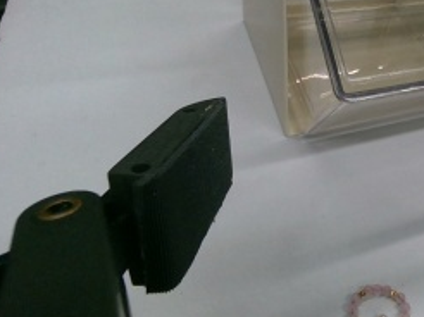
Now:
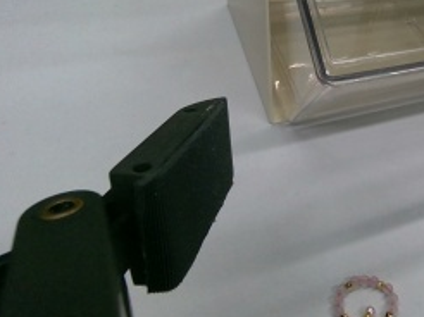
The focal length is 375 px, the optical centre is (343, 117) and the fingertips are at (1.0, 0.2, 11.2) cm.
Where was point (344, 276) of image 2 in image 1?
[358, 285]
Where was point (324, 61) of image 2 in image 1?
[341, 78]
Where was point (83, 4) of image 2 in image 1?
[107, 20]
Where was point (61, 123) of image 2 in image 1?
[87, 134]
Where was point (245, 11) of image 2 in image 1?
[261, 27]
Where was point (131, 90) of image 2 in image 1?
[152, 103]
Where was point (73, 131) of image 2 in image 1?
[98, 143]
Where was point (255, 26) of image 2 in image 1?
[272, 42]
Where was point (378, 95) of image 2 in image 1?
[390, 109]
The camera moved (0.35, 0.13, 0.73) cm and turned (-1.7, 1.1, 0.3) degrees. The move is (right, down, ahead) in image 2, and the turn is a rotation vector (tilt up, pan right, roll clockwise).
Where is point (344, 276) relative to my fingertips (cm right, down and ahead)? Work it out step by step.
Same point in image 1: (358, 285)
Lens distortion: small
Without the rotation = (358, 285) rotated by (1.7, -1.1, -0.3) degrees = (351, 272)
Shift in x = 351 - 344 = 7 px, too small to triangulate
Depth by eye ~ 17.6 cm
Right of the camera = (x - centre x) * depth / focal length = (344 - 343) * 17.6 / 375 = 0.0 cm
Down from the camera = (y - centre y) * depth / focal length = (276 - 117) * 17.6 / 375 = 7.5 cm
From the fingertips = (right, down, depth) - fingertips = (0.0, 7.5, 17.6) - (1.0, 0.2, 11.2) = (-1.0, 7.3, 6.4) cm
Would closing now pinch that exact spot? no
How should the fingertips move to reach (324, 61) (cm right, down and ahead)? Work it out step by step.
Same point in image 1: (341, 78)
Lens distortion: small
Without the rotation = (341, 78) rotated by (1.7, -1.1, -0.3) degrees = (334, 67)
Shift in x = 334 - 324 = 10 px
Pixels from centre = 334 - 343 = -9 px
Depth = (focal length * move right - pixels from centre * move ahead) / shift = (375 * 0.35 - (-9) * 0.73) / 10 = (131.25 - (-6.57)) / 10 = 137.82 / 10 = 13.8 cm
Right of the camera = (x - centre x) * depth / focal length = (324 - 343) * 13.8 / 375 = -0.7 cm
Down from the camera = (y - centre y) * depth / focal length = (61 - 117) * 13.8 / 375 = -2.1 cm
From the fingertips = (right, down, depth) - fingertips = (-0.7, -2.1, 13.8) - (1.0, 0.2, 11.2) = (-1.7, -2.3, 2.6) cm
Would closing now pinch that exact spot? no
